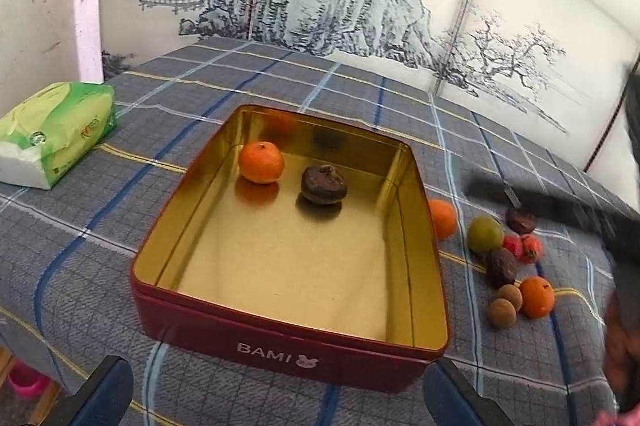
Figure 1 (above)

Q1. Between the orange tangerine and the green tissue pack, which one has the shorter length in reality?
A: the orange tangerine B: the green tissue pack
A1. A

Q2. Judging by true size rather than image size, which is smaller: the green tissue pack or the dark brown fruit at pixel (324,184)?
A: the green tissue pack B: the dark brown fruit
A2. B

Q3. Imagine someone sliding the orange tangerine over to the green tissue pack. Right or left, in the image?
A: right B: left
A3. B

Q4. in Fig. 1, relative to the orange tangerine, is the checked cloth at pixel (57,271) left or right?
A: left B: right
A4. A

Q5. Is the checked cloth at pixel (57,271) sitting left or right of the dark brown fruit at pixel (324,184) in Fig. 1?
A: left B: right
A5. A

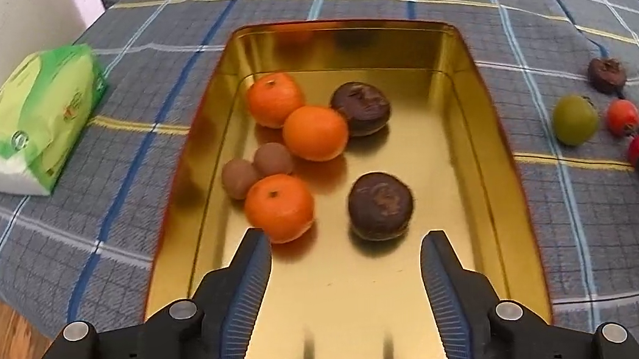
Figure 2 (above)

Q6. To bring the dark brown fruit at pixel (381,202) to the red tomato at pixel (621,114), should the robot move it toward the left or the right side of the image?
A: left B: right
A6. B

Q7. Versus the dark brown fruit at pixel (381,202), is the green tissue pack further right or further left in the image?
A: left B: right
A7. A

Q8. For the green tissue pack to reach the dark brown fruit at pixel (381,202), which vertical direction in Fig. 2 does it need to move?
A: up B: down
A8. B

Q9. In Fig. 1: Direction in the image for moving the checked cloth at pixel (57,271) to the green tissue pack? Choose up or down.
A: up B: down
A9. A

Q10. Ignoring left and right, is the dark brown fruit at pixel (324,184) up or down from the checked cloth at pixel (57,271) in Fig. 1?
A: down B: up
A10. B

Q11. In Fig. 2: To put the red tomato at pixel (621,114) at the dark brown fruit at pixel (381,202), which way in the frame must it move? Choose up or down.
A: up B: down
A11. B

